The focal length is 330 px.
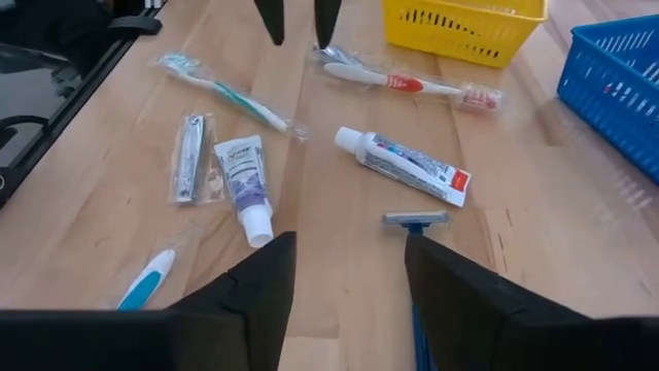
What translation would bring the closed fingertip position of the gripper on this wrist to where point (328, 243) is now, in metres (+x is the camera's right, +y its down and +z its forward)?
(-0.009, 0.017, 0.106)

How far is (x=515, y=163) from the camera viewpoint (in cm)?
25.8

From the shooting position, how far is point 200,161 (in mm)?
250

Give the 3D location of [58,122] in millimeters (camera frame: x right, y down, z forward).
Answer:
(-233, -57, 287)

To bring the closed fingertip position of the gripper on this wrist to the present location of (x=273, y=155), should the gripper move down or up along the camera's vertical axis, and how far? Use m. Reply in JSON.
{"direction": "up", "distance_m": 0.044}

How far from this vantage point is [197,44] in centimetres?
36.4

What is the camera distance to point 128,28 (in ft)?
1.22

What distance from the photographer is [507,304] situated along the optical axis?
6.1cm

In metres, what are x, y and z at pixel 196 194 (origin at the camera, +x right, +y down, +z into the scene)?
(-0.093, 0.005, 0.237)

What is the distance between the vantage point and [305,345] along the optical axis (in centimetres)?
17.8

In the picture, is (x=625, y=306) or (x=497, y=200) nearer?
(x=625, y=306)

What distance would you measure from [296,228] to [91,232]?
0.14 metres

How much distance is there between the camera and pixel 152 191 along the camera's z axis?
0.24 meters

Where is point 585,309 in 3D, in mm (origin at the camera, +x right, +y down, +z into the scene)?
(148, 70, 189)

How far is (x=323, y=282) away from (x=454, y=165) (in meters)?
0.14

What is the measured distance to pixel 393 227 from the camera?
0.22 metres

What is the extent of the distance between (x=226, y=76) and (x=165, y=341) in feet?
1.08

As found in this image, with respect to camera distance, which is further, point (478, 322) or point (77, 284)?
point (77, 284)

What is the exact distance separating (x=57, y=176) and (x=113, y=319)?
0.928ft

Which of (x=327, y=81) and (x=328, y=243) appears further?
(x=327, y=81)

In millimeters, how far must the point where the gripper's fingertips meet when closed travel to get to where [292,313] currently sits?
100

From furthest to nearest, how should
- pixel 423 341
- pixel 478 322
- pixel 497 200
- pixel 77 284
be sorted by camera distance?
pixel 497 200
pixel 77 284
pixel 423 341
pixel 478 322

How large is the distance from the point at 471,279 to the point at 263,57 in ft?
1.09

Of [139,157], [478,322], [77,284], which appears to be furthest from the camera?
[139,157]

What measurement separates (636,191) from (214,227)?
30.2cm

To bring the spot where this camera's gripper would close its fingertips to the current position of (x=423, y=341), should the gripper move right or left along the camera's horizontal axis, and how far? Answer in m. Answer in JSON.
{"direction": "right", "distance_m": 0.041}

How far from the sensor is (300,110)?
0.969 ft
